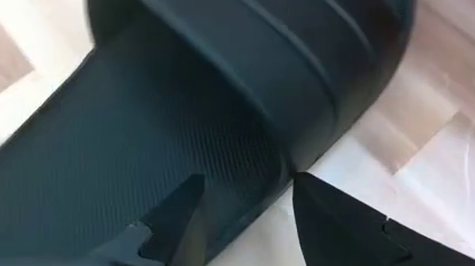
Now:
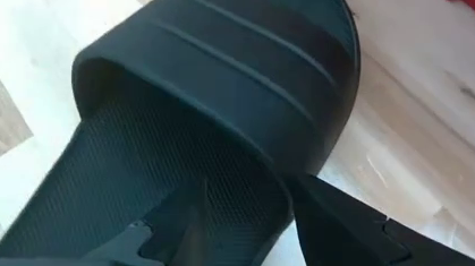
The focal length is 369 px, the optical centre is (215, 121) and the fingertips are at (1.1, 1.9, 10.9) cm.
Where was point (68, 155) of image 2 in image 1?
[71, 85]
